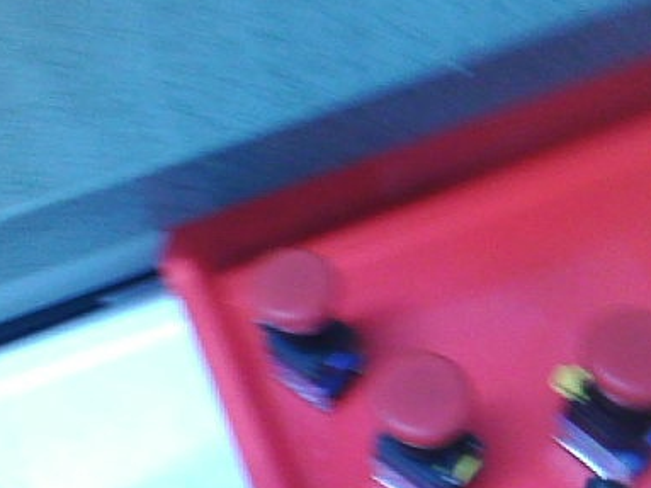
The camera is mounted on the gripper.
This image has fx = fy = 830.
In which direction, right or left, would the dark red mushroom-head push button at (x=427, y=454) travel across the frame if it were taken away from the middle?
right
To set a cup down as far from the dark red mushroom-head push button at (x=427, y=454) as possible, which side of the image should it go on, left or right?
left
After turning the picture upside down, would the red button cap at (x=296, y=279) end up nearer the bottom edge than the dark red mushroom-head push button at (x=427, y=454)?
yes
